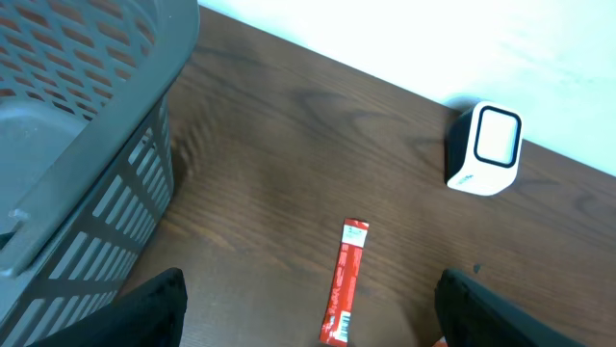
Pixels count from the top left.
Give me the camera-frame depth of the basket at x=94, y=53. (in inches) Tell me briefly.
It's 9.7 in away.
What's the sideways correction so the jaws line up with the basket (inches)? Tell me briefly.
Estimate: 6.8 in left.
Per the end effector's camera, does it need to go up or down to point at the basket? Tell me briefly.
Up, in the camera frame.
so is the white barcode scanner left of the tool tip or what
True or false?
false
